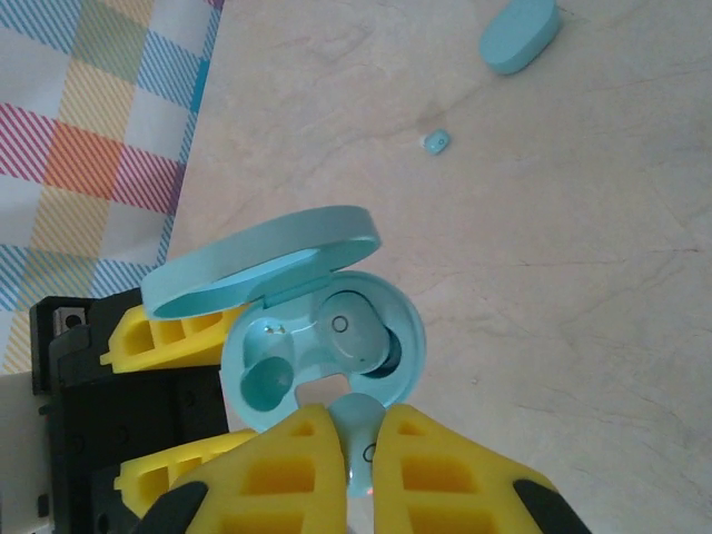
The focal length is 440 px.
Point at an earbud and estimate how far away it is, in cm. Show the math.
Pixel: (352, 330)
Edge pixels: (328, 298), (377, 367)
Span in pixels = √((377 - 328)² + (367 - 298)²) = 85 px
Actual span ≈ 2.1 cm
Distance from the camera = focal length · actual span / span in pixels = 440 · 2.1 / 85 = 10.9 cm
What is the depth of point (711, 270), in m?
0.246
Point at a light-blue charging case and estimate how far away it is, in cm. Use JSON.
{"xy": [319, 322], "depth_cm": 11.3}
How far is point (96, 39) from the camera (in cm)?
59.9
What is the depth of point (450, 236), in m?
0.356
